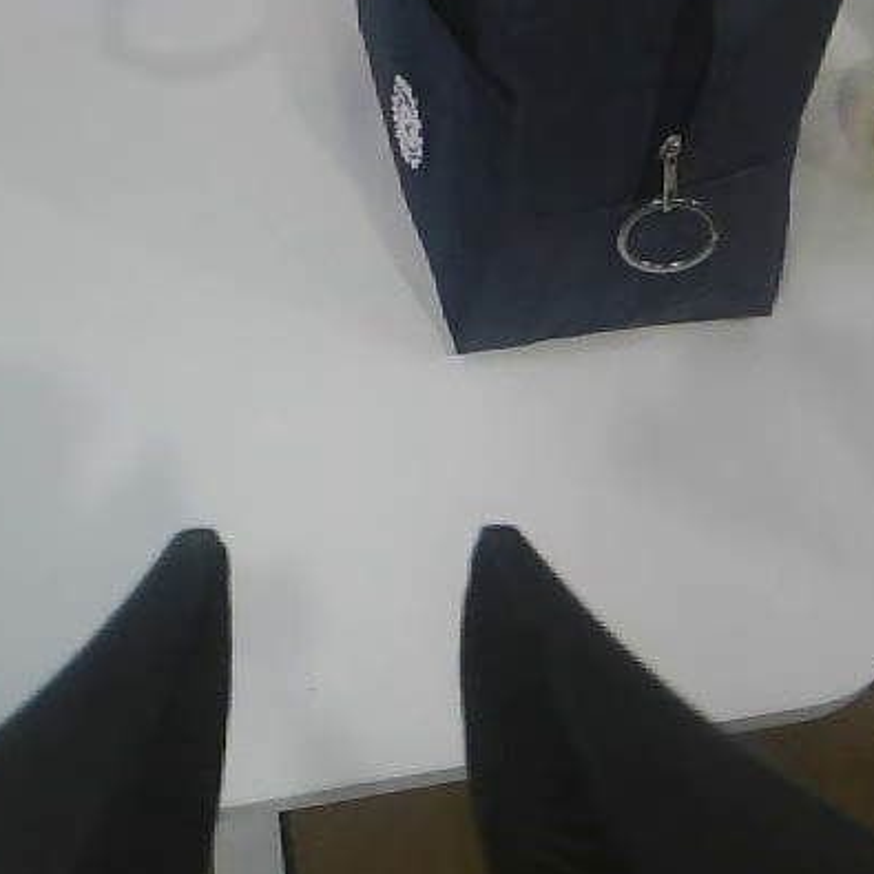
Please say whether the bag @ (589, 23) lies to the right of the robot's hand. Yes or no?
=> yes
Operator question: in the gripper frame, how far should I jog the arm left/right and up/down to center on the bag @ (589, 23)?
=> right: 0.074 m, then up: 0.041 m
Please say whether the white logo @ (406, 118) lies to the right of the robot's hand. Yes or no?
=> yes
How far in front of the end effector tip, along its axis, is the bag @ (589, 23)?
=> 0.233 m
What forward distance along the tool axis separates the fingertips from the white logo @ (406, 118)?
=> 0.320 m
